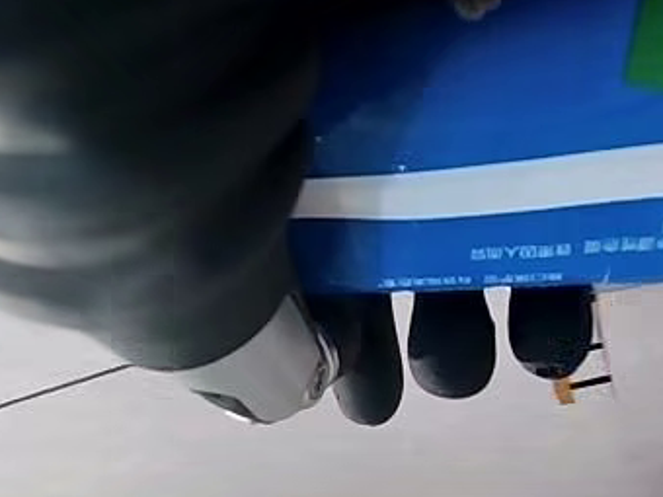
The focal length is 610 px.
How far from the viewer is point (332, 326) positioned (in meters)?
0.103

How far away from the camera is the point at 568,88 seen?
75 mm

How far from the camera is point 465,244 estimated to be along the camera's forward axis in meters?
0.084

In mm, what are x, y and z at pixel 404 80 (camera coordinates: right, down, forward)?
(10, -22, 84)

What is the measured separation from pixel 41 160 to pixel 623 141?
0.064 m

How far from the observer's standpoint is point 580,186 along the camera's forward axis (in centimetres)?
7.7

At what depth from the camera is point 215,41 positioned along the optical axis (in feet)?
0.222

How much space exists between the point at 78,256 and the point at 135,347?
0.018 meters

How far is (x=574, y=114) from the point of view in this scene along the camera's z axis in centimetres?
7.5

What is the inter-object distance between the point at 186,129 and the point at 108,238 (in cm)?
1.5

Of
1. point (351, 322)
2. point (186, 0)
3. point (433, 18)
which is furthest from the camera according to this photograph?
point (351, 322)

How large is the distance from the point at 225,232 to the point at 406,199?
0.025m

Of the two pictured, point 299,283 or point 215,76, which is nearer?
point 215,76

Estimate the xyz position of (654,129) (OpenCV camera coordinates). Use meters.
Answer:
(0.039, -0.014, 0.073)

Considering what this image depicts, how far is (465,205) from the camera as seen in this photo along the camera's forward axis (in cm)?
8.2

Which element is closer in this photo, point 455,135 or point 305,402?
point 455,135

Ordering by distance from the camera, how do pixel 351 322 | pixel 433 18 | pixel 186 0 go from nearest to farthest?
pixel 186 0 < pixel 433 18 < pixel 351 322

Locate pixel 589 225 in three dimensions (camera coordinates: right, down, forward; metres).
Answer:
(0.034, -0.003, 0.078)

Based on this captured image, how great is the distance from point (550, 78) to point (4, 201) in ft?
0.205

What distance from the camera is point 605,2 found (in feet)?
0.249

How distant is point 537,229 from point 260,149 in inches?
1.45

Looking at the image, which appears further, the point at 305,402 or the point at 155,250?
the point at 305,402

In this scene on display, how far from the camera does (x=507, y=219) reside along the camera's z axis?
0.267 ft
